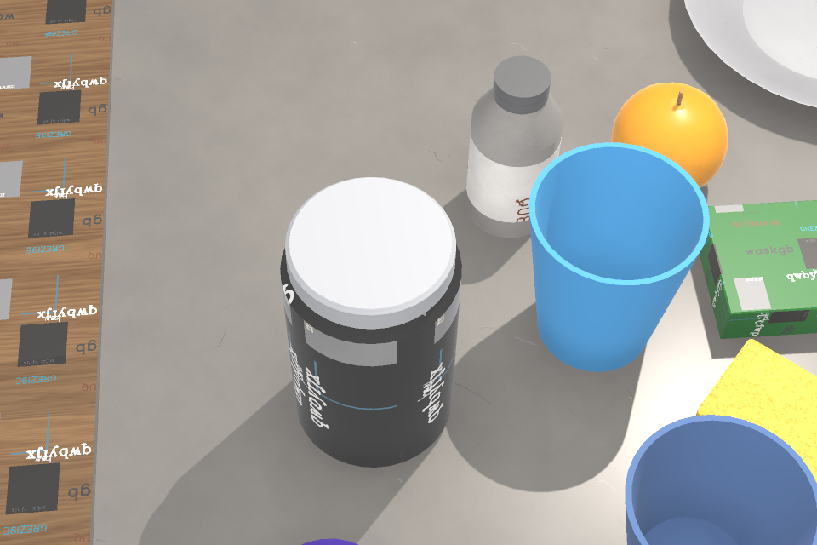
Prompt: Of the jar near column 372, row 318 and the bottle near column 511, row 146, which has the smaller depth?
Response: jar

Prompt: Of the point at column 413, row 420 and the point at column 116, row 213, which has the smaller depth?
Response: point at column 413, row 420

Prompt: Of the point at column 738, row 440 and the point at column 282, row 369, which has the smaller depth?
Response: point at column 738, row 440

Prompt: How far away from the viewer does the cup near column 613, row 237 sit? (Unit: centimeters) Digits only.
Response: 73.2

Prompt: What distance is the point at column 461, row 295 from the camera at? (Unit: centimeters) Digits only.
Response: 75.5

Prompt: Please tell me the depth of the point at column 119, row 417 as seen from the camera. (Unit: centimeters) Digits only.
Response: 70.8

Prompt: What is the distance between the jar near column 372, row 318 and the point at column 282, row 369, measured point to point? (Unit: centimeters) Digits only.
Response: 16.1

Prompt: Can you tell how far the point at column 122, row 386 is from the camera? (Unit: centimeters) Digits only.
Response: 71.9

